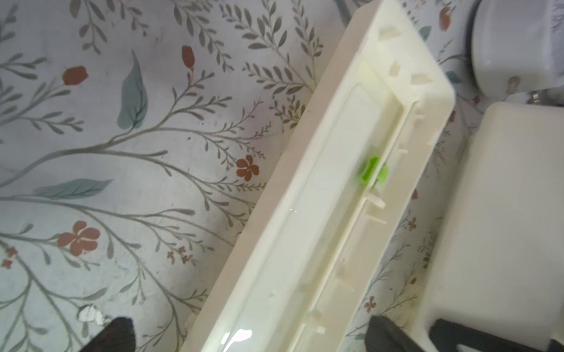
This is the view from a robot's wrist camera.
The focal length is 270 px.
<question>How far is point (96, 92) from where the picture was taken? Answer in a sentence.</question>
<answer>The range from the camera to point (96, 92) is 11.5 cm.</answer>
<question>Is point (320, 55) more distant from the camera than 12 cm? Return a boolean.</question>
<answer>true</answer>
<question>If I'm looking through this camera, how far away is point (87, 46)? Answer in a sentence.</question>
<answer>In this image, the depth of point (87, 46) is roughly 11.0 cm.</answer>
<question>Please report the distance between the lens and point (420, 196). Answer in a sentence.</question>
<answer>Seen from the camera, point (420, 196) lies at a depth of 24.7 cm.</answer>
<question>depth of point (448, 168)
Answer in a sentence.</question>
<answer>Point (448, 168) lies at roughly 26.2 cm from the camera.</answer>
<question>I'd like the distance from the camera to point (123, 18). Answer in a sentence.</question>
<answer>The z-distance from the camera to point (123, 18) is 11.6 cm.</answer>
